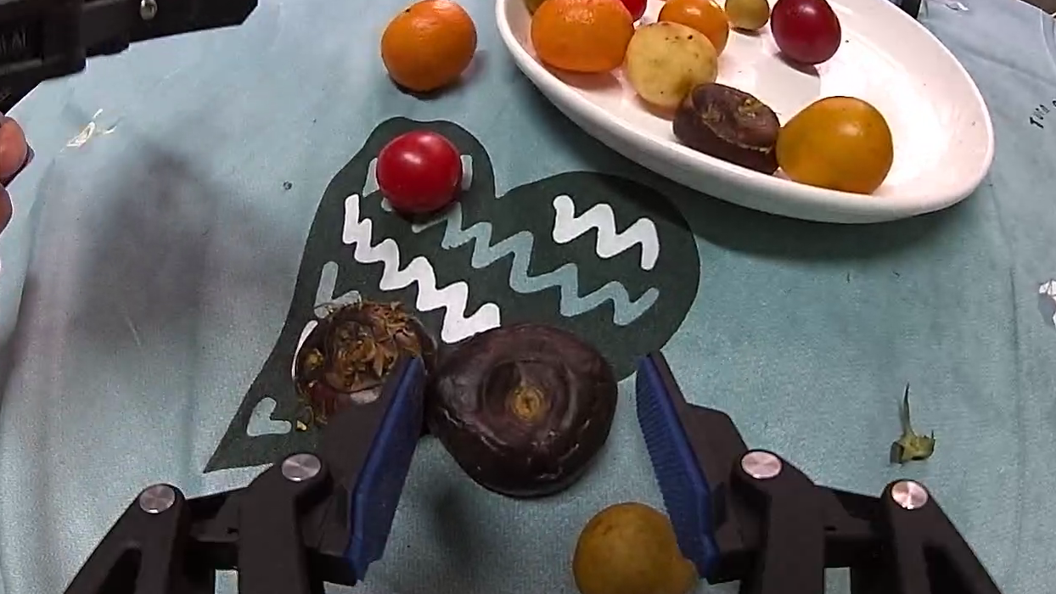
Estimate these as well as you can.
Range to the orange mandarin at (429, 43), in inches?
8.5 in
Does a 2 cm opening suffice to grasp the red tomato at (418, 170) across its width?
no
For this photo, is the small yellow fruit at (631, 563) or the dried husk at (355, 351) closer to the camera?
the small yellow fruit
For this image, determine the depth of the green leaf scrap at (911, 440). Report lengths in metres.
0.116 m
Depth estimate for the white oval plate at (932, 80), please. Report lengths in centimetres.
22.1 cm
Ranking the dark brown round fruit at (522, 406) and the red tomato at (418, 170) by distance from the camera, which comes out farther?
the red tomato
